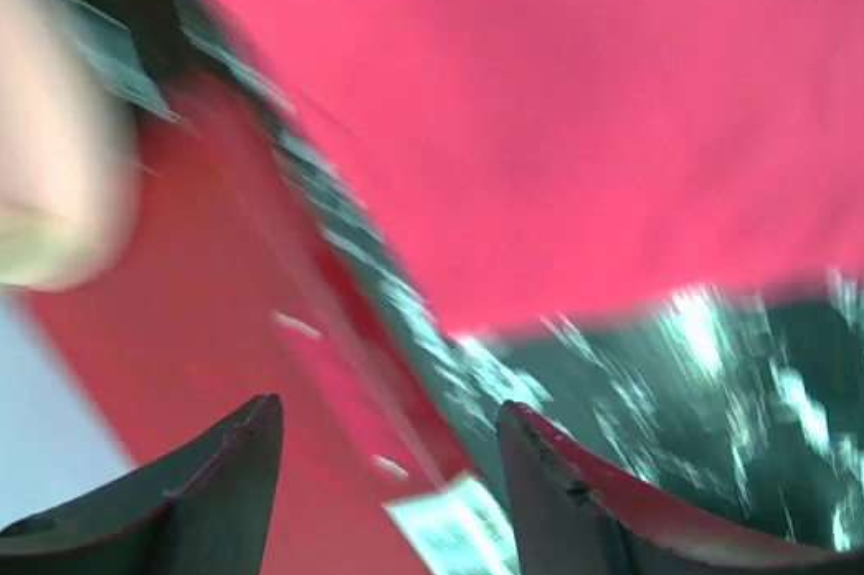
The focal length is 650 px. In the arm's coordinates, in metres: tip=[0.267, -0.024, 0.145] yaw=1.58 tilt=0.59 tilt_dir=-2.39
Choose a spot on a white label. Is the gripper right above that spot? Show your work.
White label: pixel (458, 529)
Spot straight below the gripper: (523, 253)
Offset right in the picture ≈ -0.018 m
Offset up in the picture ≈ -0.148 m
Picture right, in the arm's axes = (cos(yaw), sin(yaw)) = (cos(1.58), sin(1.58)) = (-0.009, 1.000)
Picture up, in the arm's axes = (-sin(yaw), cos(yaw)) = (-1.000, -0.009)
Move = offset right × picture right + offset up × picture up = -0.018 × (-0.009, 1.000) + (-0.148) × (-1.000, -0.009) = (0.148, -0.017) m
Target = tip + move = (0.267, -0.024) + (0.148, -0.017) = (0.415, -0.041) m
Distance to move = √(0.148² + (-0.017)²) = 0.149 m
Lined up (within 0.02 m)? 0.149 ≥ 0.02, so no
